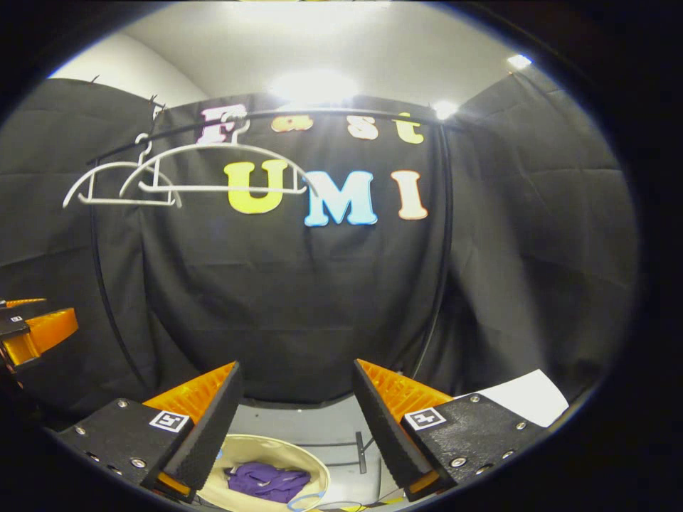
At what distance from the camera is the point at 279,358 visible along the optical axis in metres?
1.033

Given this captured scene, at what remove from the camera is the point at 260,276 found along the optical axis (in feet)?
3.272

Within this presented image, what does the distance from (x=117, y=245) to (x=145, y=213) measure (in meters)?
0.244

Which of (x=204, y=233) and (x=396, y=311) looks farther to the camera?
(x=396, y=311)

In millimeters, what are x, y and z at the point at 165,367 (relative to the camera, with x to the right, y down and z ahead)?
(-942, 720, 841)

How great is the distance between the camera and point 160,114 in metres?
0.779

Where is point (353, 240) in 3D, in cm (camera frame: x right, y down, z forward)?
(6.1, -8.2, 107.8)

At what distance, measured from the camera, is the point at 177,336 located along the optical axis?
0.901 m

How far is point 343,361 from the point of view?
3.672 ft

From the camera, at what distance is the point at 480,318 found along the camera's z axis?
0.793m

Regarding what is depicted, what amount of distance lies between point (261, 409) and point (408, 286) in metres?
1.204

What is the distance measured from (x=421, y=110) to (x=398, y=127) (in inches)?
12.84

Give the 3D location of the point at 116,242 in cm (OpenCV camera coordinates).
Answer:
(-97.1, -7.7, 63.2)

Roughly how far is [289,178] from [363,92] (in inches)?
33.82

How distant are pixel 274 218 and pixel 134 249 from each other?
2.359ft

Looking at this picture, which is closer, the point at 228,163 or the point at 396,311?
the point at 228,163

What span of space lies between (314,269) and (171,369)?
1061mm

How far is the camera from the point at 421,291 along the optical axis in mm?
1179

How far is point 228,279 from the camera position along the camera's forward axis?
3.155ft

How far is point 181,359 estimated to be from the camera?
92.4 centimetres
